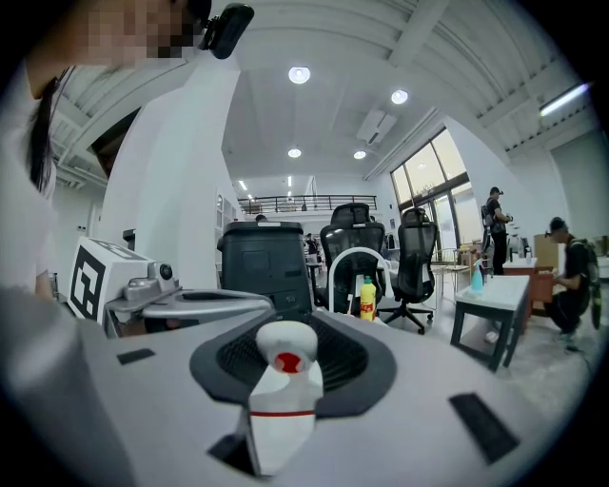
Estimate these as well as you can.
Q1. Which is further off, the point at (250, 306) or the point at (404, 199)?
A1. The point at (404, 199).

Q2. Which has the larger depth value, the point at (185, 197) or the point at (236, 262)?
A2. The point at (236, 262).

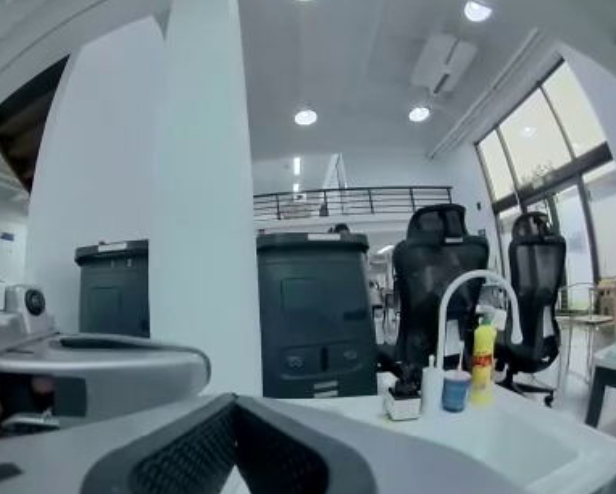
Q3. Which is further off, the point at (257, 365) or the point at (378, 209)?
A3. The point at (378, 209).

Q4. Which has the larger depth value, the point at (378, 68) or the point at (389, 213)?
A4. The point at (389, 213).

